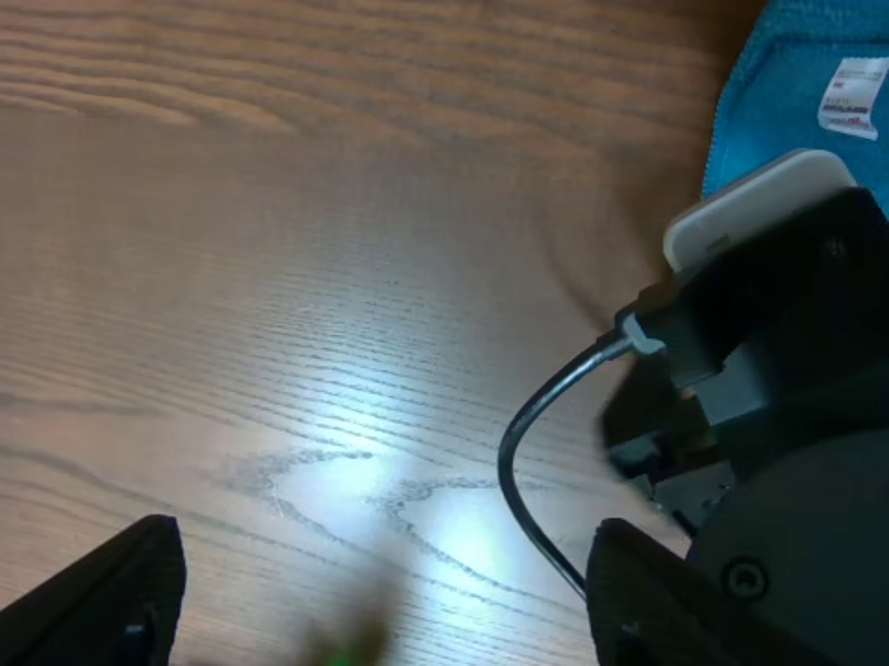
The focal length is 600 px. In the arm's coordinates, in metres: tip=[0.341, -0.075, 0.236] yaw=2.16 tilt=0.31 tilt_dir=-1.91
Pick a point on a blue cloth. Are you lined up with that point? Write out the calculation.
Blue cloth: pixel (812, 34)
Going straight down, the gripper lands at: (464, 305)
Gap right in the picture ≈ 0.147 m
Gap up in the picture ≈ 0.128 m
Picture right, in the arm's axes = (cos(yaw), sin(yaw)) = (cos(2.16), sin(2.16)) = (-0.556, 0.831)
Picture up, in the arm's axes = (-sin(yaw), cos(yaw)) = (-0.831, -0.556)
Move = gap right · picture right + gap up · picture up = 0.147 · (-0.556, 0.831) + 0.128 · (-0.831, -0.556) = (-0.188, 0.051) m
Target = tip + move = (0.341, -0.075) + (-0.188, 0.051) = (0.153, -0.024) m
Length of the move = √((-0.188)² + 0.051²) = 0.195 m
Lined up (within 0.02 m)? 0.195 ≥ 0.02, so no
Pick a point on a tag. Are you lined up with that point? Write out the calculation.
Tag: pixel (849, 98)
Going straight down, the gripper lands at: (464, 305)
Gap right in the picture ≈ 0.162 m
Gap up in the picture ≈ 0.101 m
Picture right, in the arm's axes = (cos(yaw), sin(yaw)) = (cos(2.16), sin(2.16)) = (-0.556, 0.831)
Picture up, in the arm's axes = (-sin(yaw), cos(yaw)) = (-0.831, -0.556)
Move = gap right · picture right + gap up · picture up = 0.162 · (-0.556, 0.831) + 0.101 · (-0.831, -0.556) = (-0.174, 0.078) m
Target = tip + move = (0.341, -0.075) + (-0.174, 0.078) = (0.167, 0.003) m
Length of the move = √((-0.174)² + 0.078²) = 0.191 m
Lined up (within 0.02 m)? 0.191 ≥ 0.02, so no
